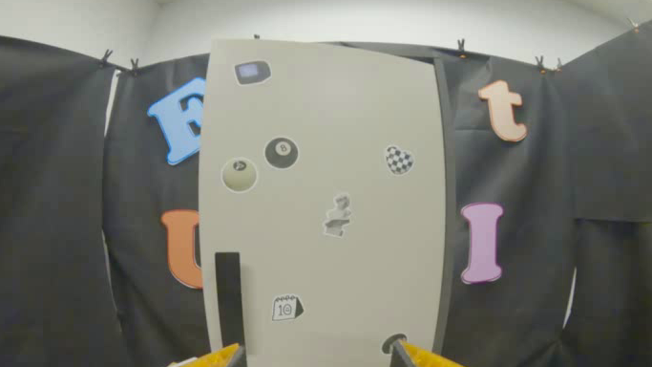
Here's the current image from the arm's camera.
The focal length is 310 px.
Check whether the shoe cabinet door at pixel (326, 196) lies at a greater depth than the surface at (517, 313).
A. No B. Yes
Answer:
A.
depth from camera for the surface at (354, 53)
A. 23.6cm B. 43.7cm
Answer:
B.
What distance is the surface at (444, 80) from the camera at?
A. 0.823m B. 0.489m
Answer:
B.
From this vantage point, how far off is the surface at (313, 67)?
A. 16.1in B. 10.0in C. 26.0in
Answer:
A.
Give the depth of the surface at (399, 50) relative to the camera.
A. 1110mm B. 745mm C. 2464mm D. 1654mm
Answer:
A.
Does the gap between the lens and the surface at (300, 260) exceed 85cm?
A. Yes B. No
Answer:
B.
